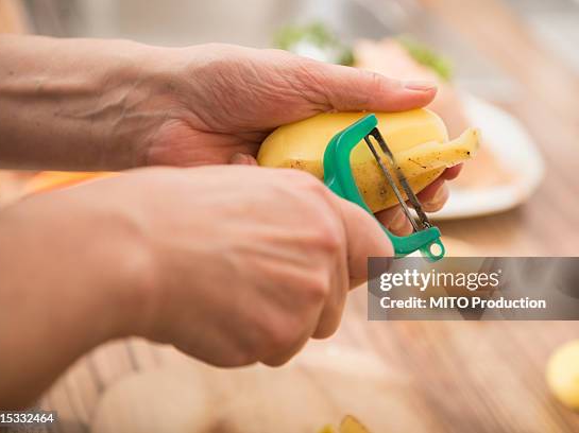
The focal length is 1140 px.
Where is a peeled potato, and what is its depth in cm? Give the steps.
Location: (399, 135)
Opposite edges: (259, 150), (474, 152)
Apparent size = √((474 - 259)² + (152 - 150)²) = 215 px
Real size ≈ 10.2 cm
Depth = focal length × real size / apparent size = 1140 × 10.2 / 215 = 54.1 cm
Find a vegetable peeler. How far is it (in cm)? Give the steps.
Location: (353, 194)
Opposite edges: (338, 133), (437, 260)
Apparent size = √((437 - 338)² + (260 - 133)²) = 161 px
Real size ≈ 7.4 cm
Depth = focal length × real size / apparent size = 1140 × 7.4 / 161 = 52.4 cm
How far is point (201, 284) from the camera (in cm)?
44.1
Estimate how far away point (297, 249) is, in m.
0.463
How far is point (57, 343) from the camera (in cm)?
41.8
